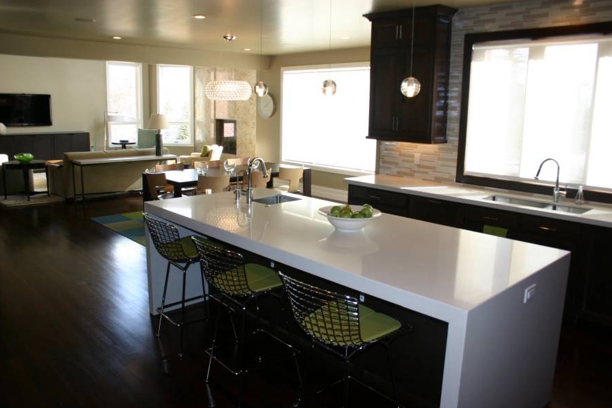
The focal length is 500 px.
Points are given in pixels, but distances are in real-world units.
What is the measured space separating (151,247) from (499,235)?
9.67ft

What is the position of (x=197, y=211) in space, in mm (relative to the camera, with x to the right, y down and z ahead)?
(-811, 54, 3753)

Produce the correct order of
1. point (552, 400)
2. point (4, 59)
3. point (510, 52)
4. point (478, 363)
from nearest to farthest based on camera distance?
point (478, 363)
point (552, 400)
point (510, 52)
point (4, 59)

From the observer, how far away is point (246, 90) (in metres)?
8.19

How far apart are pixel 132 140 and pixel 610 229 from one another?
11.9 m

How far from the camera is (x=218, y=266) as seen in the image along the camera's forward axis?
300cm

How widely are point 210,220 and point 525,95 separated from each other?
3.37m

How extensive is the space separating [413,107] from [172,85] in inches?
359

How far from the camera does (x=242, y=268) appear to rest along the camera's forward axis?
3.09 meters

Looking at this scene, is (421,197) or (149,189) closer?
(421,197)

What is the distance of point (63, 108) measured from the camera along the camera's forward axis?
12332mm

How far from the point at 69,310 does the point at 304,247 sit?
2421 mm

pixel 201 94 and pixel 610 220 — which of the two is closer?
pixel 610 220

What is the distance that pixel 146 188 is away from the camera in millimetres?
6829

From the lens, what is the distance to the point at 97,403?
9.42 ft

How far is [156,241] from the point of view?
143 inches

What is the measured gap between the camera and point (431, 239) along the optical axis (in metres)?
3.08

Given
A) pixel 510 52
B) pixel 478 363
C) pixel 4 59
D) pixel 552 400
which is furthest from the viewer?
pixel 4 59

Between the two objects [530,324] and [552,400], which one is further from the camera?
[552,400]

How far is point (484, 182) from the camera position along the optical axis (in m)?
5.23

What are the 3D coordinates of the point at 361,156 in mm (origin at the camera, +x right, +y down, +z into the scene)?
(960, -817, 8696)

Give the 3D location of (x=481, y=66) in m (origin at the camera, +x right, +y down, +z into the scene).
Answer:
(1.81, -1.42, 5.15)

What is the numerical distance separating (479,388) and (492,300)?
0.40 meters
